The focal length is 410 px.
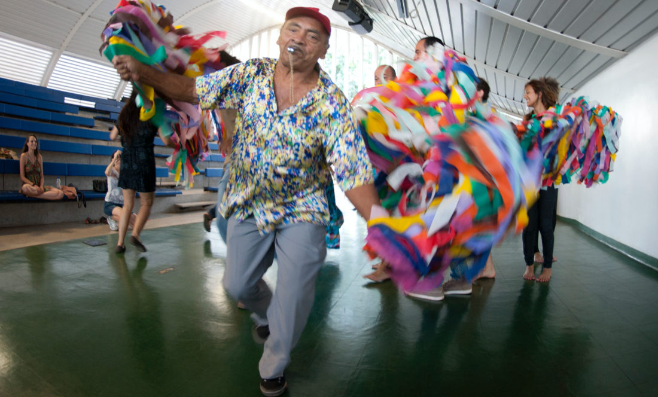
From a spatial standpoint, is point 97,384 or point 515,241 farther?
point 515,241

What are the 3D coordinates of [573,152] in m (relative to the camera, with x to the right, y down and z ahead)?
(2.42, -0.46, 4.02)

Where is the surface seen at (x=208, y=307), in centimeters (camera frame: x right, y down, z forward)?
(-85, 77, 287)

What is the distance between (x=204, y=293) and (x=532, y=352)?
2294mm

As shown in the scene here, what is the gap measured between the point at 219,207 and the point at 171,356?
2.72 feet

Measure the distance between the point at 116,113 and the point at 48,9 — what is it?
23.1 feet

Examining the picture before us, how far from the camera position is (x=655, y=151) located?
470 centimetres

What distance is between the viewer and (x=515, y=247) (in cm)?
548

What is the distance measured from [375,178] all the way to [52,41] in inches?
767

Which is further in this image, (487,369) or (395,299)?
(395,299)

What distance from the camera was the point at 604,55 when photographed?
5754 millimetres

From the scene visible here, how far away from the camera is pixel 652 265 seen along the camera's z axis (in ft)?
15.1

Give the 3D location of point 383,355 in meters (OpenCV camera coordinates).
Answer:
(0.30, 0.87, 2.24)

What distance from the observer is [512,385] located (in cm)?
199

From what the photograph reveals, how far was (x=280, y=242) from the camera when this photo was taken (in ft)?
6.02

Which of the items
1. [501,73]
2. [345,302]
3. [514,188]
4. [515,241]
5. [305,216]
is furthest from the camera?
[501,73]

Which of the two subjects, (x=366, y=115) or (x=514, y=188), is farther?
(x=366, y=115)

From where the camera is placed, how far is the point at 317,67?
182 centimetres

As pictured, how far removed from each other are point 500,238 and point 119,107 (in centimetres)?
1412

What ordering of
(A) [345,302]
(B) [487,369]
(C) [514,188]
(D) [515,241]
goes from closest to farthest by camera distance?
(C) [514,188]
(B) [487,369]
(A) [345,302]
(D) [515,241]

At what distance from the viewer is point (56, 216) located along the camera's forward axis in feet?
20.2

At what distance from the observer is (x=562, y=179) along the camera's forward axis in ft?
13.4

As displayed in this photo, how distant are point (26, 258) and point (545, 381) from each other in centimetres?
448
